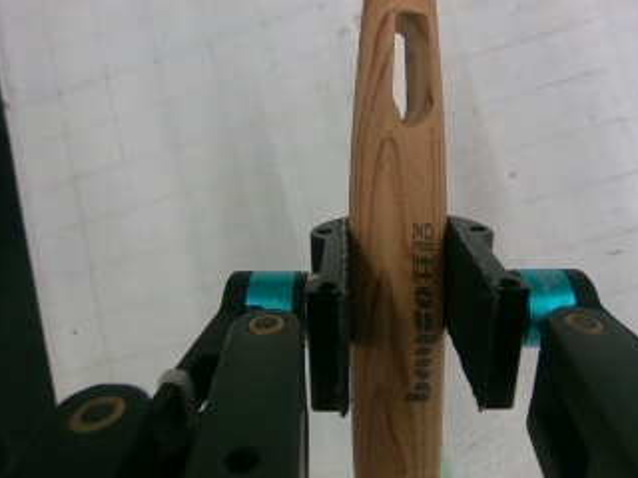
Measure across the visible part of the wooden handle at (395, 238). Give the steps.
Real size ≈ 2.0 cm
Endpoints: (349, 238), (443, 238)
Apparent size = 443 - 349 = 94 px
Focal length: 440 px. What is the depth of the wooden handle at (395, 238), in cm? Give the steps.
Depth = focal length * real size / apparent size = 440 * 2.0 / 94 = 9.4 cm
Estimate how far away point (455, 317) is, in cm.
9.0
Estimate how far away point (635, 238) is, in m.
0.147
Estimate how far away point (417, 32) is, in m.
0.093
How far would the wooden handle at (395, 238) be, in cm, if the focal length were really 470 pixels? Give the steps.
Depth = focal length * real size / apparent size = 470 * 2.0 / 94 = 10.0 cm
